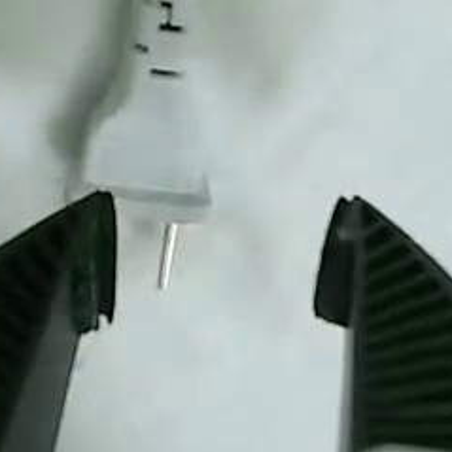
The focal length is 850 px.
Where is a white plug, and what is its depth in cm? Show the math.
Pixel: (146, 152)
Opposite edges: (89, 139), (199, 129)
Apparent size = sqrt((199 - 89)**2 + (139 - 129)**2) = 110 px
True size ~ 1.8 cm
Depth = focal length * true size / apparent size = 850 * 1.8 / 110 = 13.9 cm
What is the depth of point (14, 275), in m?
0.111
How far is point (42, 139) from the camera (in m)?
0.143
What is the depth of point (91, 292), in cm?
12.3
